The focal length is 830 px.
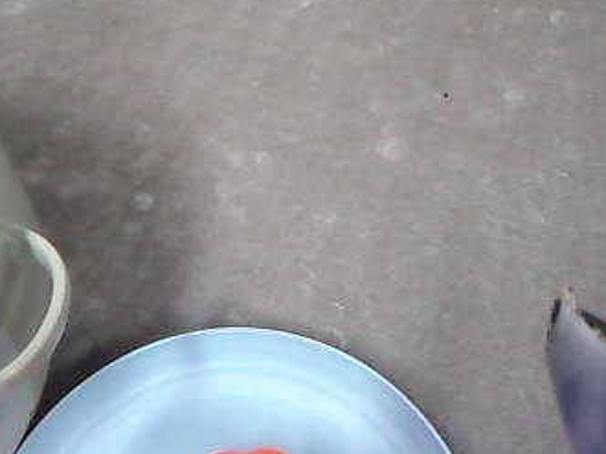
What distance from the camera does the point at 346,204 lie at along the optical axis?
0.454m

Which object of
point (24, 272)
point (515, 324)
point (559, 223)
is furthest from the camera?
point (559, 223)

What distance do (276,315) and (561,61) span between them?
0.824 ft

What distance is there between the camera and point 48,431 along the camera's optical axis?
1.169 ft

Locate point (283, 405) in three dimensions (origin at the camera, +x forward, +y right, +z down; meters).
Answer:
(0.384, -0.009, 0.081)

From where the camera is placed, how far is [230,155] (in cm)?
47.3

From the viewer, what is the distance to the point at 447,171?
0.468 meters

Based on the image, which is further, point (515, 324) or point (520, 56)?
point (520, 56)

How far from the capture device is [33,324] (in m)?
0.305

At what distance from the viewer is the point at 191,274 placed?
42.7cm

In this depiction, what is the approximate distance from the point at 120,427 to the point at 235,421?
0.169ft

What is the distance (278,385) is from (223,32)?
25.2 centimetres

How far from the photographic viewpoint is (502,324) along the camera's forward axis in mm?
413

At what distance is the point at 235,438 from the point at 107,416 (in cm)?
5.8

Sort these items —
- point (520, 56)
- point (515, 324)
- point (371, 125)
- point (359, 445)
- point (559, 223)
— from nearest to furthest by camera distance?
point (359, 445)
point (515, 324)
point (559, 223)
point (371, 125)
point (520, 56)

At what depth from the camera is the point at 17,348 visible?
0.306m

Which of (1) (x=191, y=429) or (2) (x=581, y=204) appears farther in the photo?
(2) (x=581, y=204)

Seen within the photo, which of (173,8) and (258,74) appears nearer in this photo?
(258,74)

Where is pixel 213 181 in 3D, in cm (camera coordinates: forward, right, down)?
(46.2, -5.0, -2.6)

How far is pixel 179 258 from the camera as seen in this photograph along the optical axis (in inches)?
17.02

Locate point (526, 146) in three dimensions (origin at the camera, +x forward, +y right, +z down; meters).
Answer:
(0.480, 0.128, -0.047)

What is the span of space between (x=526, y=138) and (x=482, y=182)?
44 millimetres

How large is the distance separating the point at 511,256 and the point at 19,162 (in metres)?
0.277
